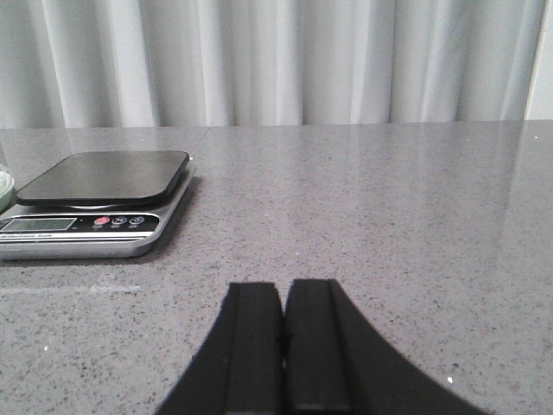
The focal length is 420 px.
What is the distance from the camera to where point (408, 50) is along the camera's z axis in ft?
2.448

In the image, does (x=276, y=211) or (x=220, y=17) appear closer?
(x=276, y=211)

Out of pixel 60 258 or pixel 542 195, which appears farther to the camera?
pixel 542 195

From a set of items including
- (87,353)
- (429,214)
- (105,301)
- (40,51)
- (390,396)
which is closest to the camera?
(390,396)

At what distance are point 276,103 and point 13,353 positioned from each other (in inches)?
24.06

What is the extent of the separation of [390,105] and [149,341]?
656 mm

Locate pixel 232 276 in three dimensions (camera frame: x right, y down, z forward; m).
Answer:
(-0.031, 0.059, 0.318)

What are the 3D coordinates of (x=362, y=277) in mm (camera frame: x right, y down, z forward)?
(65, 59, 312)

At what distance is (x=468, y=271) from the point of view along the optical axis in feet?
1.047

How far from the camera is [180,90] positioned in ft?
2.597

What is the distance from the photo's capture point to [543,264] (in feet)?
1.070

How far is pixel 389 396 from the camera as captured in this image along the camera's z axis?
0.066 meters

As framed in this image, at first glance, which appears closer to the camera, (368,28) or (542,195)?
(542,195)

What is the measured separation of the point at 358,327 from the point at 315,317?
1.0cm

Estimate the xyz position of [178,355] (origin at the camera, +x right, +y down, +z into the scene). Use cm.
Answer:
(-5.4, 9.0, 24.4)

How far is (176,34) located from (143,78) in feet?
0.319

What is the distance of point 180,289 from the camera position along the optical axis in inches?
11.96

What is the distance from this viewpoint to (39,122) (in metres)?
0.827

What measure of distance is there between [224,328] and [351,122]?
0.736 metres

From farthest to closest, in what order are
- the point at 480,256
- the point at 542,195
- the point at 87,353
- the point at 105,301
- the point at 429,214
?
the point at 542,195
the point at 429,214
the point at 480,256
the point at 105,301
the point at 87,353

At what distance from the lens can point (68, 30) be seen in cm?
73.9

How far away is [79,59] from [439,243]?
693mm

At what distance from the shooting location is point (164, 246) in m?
0.362
